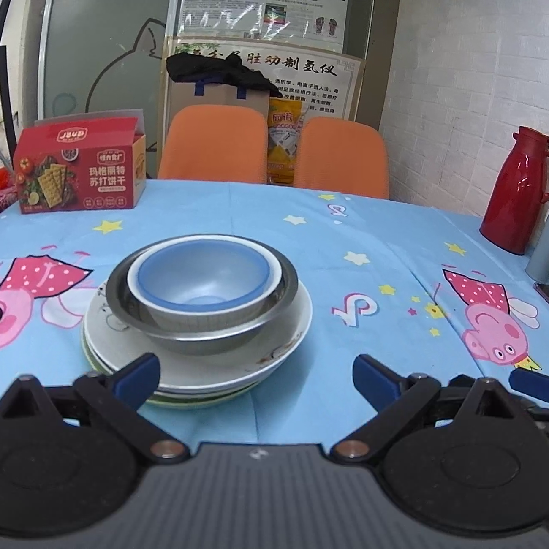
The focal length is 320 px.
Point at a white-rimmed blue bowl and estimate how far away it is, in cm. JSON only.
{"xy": [199, 283], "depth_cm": 27.9}
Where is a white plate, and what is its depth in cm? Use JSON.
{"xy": [112, 340], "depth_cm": 20.8}
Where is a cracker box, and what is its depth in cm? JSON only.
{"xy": [86, 162], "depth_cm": 42.7}
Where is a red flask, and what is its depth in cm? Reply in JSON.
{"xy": [517, 197], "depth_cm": 51.7}
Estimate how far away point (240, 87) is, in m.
1.147
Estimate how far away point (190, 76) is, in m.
1.088
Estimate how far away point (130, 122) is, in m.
0.437
